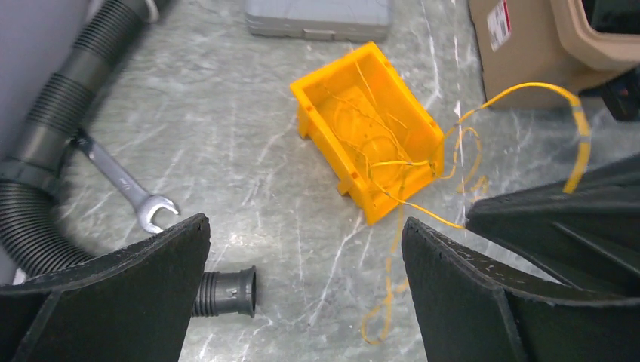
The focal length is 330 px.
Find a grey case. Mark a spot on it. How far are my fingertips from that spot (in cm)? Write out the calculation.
Where the fingertips would meet: pixel (305, 221), depth ≈ 14.9 cm
Grey case: pixel (354, 20), depth ≈ 42.8 cm
Forward = object depth - fingertip depth = 42.8 - 14.9 = 27.9 cm
Right of the fingertips ≈ 5.3 cm
Down from the fingertips ≈ -23.2 cm
Total distance = √(forward² + right² + down²) = √(27.9² + 5.3² + (-23.2)²) = 36.7 cm
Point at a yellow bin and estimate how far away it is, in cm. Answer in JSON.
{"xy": [367, 124], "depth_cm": 44.3}
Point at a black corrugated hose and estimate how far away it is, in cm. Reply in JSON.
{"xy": [41, 250], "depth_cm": 31.8}
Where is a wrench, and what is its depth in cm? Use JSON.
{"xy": [147, 203], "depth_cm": 37.6}
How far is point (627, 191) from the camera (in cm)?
12.7
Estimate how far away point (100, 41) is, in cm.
37.4
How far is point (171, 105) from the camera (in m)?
0.415
